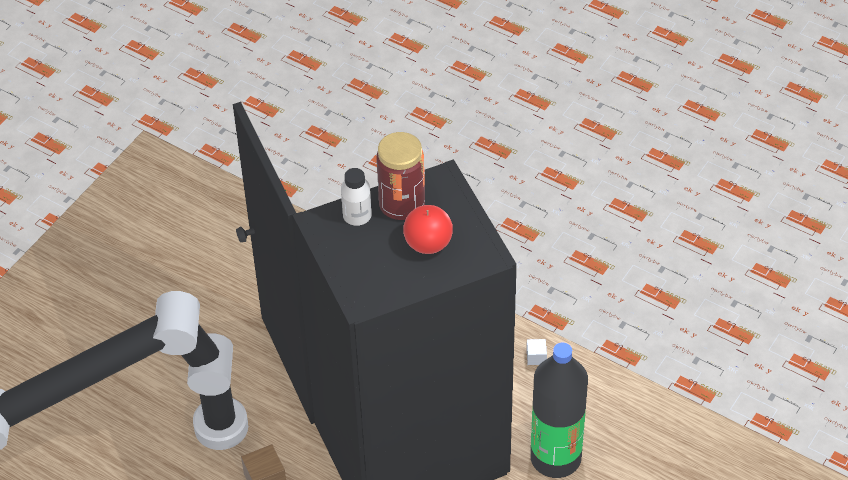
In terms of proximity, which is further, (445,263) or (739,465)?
(739,465)

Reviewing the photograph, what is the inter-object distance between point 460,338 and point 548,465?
43.4 centimetres

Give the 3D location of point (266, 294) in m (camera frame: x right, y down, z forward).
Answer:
(-0.273, 0.095, 3.433)

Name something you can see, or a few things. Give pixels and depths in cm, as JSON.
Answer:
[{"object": "block", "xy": [536, 351], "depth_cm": 348.1}]

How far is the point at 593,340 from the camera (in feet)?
15.043

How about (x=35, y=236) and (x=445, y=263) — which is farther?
(x=35, y=236)

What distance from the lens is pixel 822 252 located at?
473.6cm

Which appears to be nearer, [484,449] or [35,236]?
[484,449]

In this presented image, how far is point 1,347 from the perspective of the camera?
354.7 cm

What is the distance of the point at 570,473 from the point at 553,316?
1.293 m

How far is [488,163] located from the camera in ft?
16.176

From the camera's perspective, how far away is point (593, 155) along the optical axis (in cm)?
494.1

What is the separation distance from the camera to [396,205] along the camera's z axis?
9.656ft

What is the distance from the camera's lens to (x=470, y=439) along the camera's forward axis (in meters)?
3.226

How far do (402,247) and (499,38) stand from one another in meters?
2.335

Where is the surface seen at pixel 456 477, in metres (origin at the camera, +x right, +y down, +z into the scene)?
(0.054, 0.396, 3.297)

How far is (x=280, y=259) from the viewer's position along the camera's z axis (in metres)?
3.177

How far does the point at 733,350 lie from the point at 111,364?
1.862 m
